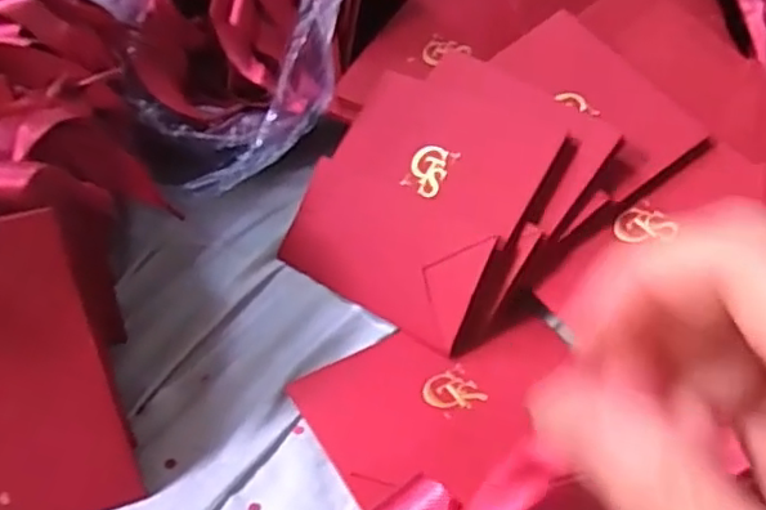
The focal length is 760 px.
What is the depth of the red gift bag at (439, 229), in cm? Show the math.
Edges: (481, 98), (367, 310)
Actual size ≈ 14.4 cm
Apparent size = sqrt((481 - 367)^2 + (310 - 98)^2) = 241 px
Distance from the camera = focal length * actual size / apparent size = 760 * 14.4 / 241 = 45.4 cm
